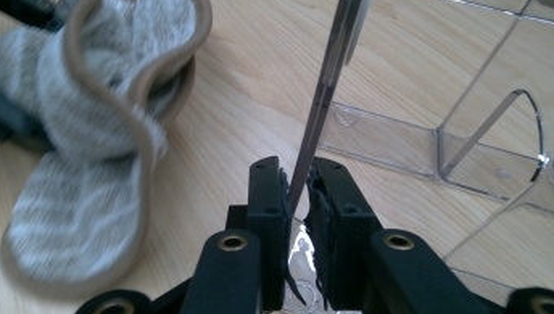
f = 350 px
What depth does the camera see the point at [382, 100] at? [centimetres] 25.4 cm
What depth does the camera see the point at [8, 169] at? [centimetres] 18.0 cm
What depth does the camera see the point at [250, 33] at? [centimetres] 28.7 cm
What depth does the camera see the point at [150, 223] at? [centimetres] 17.2 cm
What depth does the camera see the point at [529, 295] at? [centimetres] 5.8 cm
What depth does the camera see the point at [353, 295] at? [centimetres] 7.9 cm
